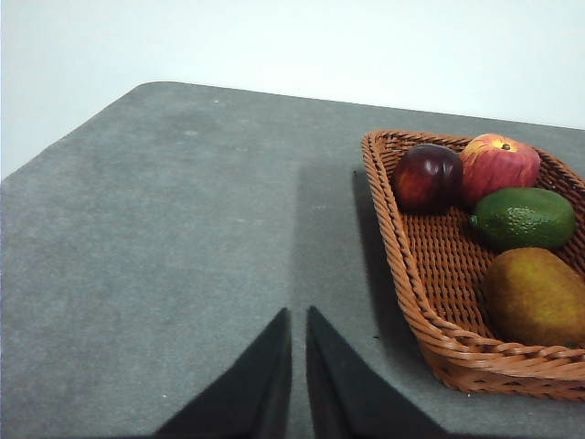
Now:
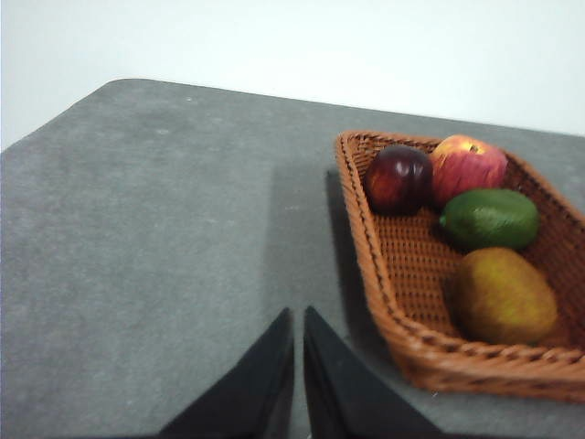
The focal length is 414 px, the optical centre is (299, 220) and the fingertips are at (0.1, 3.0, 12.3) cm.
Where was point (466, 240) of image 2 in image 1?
[499, 240]
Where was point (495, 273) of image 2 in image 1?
[531, 272]
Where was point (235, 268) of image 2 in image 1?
[264, 266]
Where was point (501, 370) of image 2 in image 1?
[538, 371]
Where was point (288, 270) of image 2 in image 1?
[316, 269]
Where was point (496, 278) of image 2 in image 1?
[531, 278]
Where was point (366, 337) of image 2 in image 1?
[397, 337]
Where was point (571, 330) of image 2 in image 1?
out of view
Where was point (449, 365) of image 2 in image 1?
[484, 365]
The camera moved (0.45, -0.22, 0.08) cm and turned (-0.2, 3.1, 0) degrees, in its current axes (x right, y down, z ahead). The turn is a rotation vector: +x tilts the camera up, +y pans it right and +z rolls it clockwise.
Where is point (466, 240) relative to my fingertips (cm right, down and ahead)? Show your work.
In image 1: (499, 240)
Lens distortion: small
Corrected for the turn = (499, 240) rotated by (0.2, -3.1, 0) degrees = (472, 238)
Shift in x = 472 - 466 = 6 px, too small to triangulate
Estimated depth ~ 35.2 cm
Right of the camera = (x - centre x) * depth / focal length = (466 - 299) * 35.2 / 414 = 14.2 cm
Down from the camera = (y - centre y) * depth / focal length = (240 - 220) * 35.2 / 414 = 1.7 cm
From the fingertips = (right, down, depth) - fingertips = (14.2, 1.7, 35.2) - (0.1, 3.0, 12.3) = (14.1, -1.3, 22.9) cm
Between the fingers? no
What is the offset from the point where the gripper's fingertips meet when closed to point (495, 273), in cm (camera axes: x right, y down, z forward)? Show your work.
In image 1: (531, 272)
Lens distortion: small
Corrected for the turn = (531, 272) rotated by (0.2, -3.1, 0) degrees = (502, 269)
Shift in x = 502 - 495 = 7 px, too small to triangulate
Estimated depth ~ 26.7 cm
Right of the camera = (x - centre x) * depth / focal length = (495 - 299) * 26.7 / 414 = 12.6 cm
Down from the camera = (y - centre y) * depth / focal length = (273 - 220) * 26.7 / 414 = 3.4 cm
From the fingertips = (right, down, depth) - fingertips = (12.6, 3.4, 26.7) - (0.1, 3.0, 12.3) = (12.5, 0.4, 14.4) cm
Between the fingers? no
